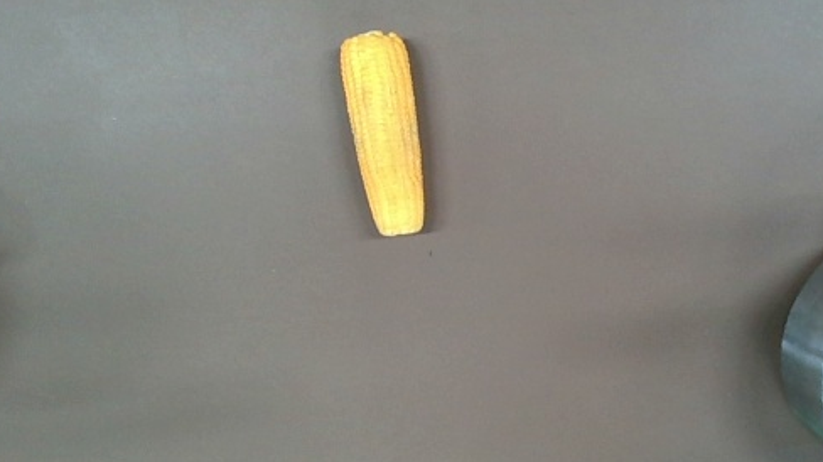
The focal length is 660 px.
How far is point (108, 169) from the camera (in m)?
0.532
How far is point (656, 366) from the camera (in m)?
0.592
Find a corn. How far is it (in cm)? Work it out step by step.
Pixel: (376, 71)
Edges: (369, 32), (402, 233)
Span in pixels = √((402 − 369)² + (233 − 32)²) = 204 px
Physical span ≈ 15.3 cm
Distance from the camera = focal length × physical span ÷ span in pixels = 660 × 15.3 ÷ 204 = 49.5 cm
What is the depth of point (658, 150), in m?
0.546
